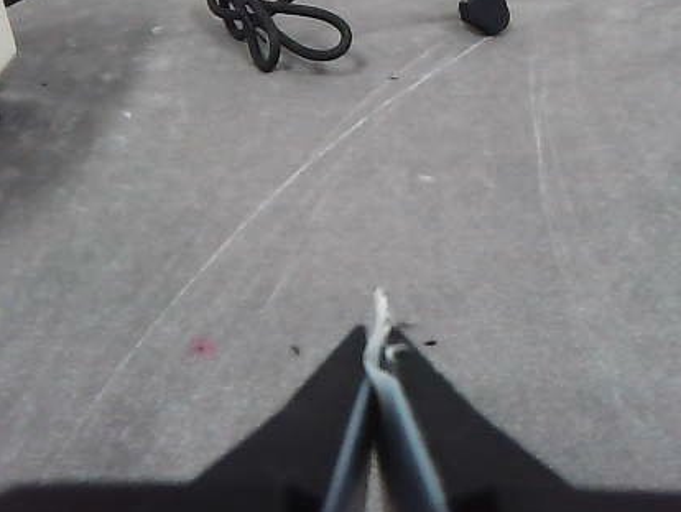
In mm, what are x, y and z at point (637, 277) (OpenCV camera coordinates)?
(128, 9, 316)

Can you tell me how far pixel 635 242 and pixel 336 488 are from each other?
11.27 inches

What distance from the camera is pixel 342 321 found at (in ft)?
0.987

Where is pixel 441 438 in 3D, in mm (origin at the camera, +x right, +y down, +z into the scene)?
(12, 22, 89)

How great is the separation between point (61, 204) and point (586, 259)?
24.9cm

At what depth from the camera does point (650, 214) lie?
0.352m

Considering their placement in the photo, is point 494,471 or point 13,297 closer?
point 494,471

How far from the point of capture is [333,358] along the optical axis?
112mm

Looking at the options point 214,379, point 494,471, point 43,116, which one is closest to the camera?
point 494,471

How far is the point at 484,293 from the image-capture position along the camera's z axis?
31.1cm

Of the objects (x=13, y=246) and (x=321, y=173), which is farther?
(x=321, y=173)

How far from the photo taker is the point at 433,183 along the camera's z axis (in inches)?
14.89

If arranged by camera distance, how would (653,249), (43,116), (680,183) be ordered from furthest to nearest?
(43,116), (680,183), (653,249)

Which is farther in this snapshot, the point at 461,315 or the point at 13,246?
the point at 13,246

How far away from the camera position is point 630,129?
0.417 m

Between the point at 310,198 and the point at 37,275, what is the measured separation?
12.7cm

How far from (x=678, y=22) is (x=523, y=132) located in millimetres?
226

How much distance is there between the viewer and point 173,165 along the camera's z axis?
0.396m

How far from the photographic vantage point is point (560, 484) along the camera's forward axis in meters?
0.082

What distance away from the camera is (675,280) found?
0.315 meters

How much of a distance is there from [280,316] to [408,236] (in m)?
0.077

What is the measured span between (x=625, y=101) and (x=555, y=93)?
0.141 feet

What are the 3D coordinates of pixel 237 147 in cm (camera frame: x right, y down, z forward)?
(-5.7, -6.0, 41.0)
